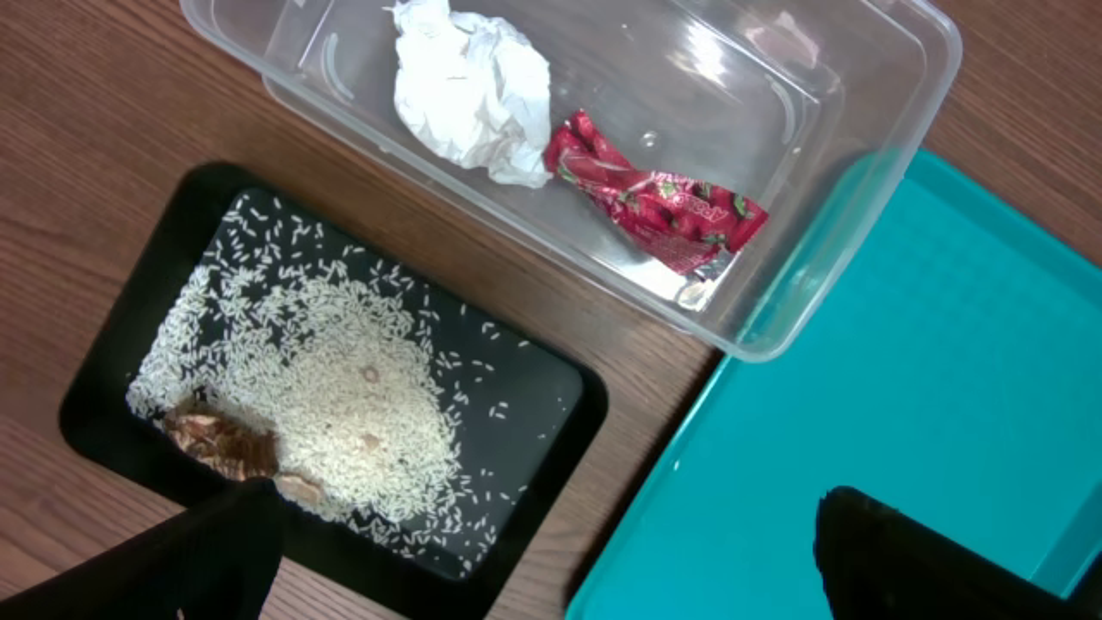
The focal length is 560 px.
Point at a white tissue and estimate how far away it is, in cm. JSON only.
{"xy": [472, 86], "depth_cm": 30.5}
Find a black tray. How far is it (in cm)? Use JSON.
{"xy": [529, 446], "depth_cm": 36.5}
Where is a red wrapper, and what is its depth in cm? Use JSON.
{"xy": [686, 217], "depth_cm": 30.8}
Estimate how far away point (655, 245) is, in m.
0.31
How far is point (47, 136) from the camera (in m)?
0.33
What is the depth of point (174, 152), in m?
0.34
